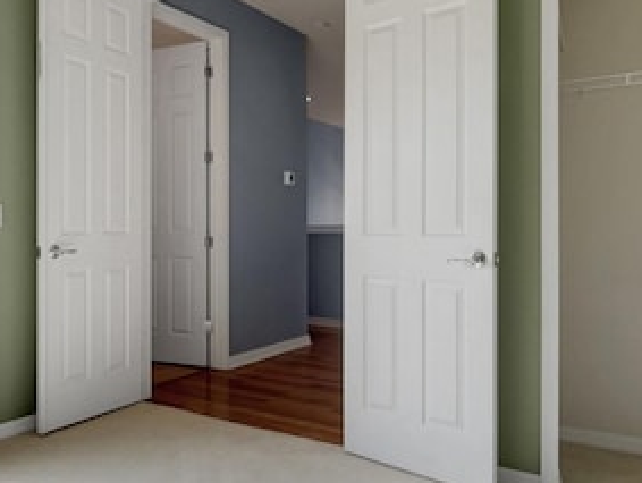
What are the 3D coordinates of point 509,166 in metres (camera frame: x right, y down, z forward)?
(0.74, -0.31, 2.70)

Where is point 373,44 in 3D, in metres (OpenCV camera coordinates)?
(0.21, -0.89, 2.90)

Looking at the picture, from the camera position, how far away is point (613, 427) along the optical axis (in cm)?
326

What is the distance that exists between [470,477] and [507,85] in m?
1.58

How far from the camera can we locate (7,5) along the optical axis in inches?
119

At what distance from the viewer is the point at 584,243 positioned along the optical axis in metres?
3.32

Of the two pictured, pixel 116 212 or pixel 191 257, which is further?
pixel 191 257

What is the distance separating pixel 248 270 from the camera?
5.14m

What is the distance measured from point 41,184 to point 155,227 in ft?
6.27

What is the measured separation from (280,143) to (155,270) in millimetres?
1526

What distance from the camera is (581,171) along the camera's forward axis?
3303mm

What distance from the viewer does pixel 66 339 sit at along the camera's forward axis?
3.27 metres

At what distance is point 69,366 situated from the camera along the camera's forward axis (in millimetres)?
3282

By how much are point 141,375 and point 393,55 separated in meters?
2.36

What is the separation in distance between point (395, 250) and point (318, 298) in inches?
174

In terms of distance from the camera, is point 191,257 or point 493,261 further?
point 191,257

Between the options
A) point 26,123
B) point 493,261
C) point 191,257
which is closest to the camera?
point 493,261

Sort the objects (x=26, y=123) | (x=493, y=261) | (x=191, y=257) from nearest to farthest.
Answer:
1. (x=493, y=261)
2. (x=26, y=123)
3. (x=191, y=257)

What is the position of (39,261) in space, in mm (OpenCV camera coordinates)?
(-1464, 104, 3142)

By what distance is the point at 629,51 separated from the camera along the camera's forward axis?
3172 mm

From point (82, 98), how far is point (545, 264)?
242 centimetres

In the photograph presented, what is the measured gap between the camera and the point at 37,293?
125 inches
